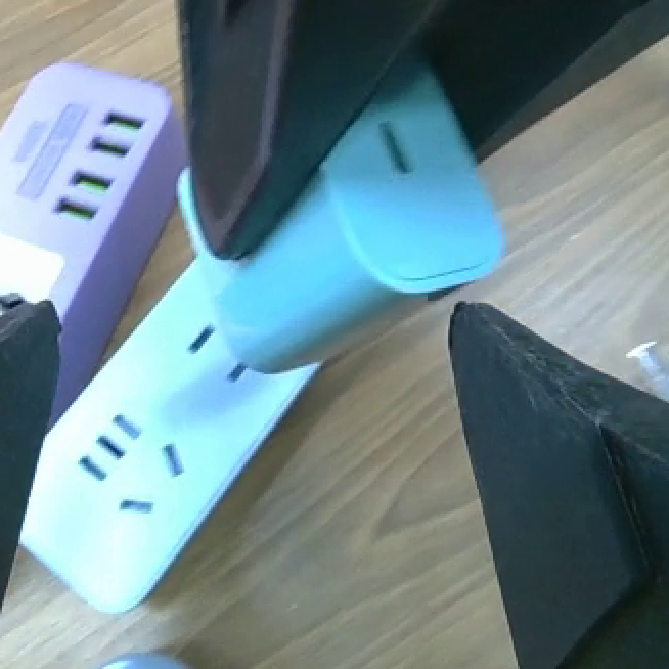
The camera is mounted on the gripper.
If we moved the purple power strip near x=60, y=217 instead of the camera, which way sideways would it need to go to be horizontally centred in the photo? Right.
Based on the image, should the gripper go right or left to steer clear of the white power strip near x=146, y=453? Right.
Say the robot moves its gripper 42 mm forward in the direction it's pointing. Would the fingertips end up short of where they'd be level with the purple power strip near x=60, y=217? Yes.
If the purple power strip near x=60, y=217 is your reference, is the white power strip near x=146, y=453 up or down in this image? Down.
